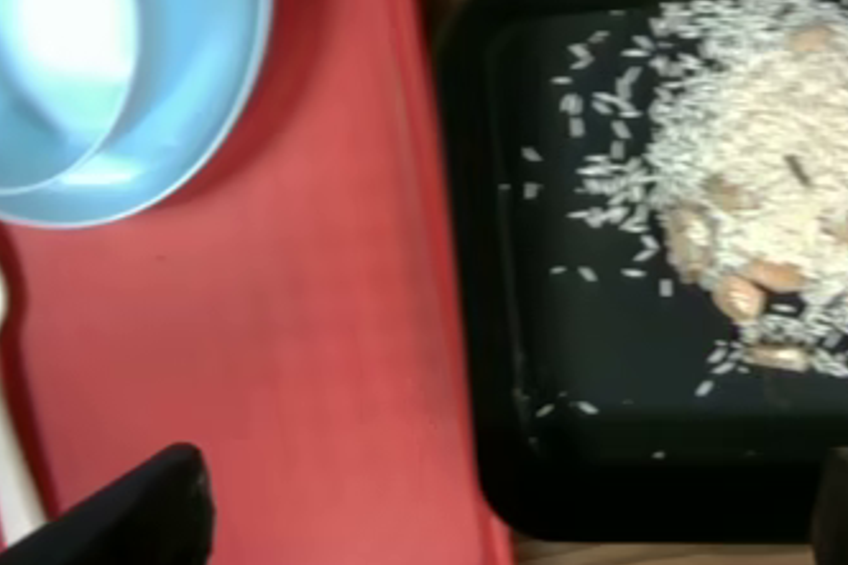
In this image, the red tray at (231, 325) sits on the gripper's left.
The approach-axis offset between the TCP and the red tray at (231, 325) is 20.3 cm.
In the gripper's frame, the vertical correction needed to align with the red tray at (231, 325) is 11.7 cm down.
